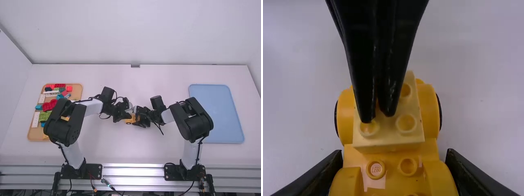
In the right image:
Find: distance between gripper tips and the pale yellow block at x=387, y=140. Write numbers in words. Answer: three centimetres
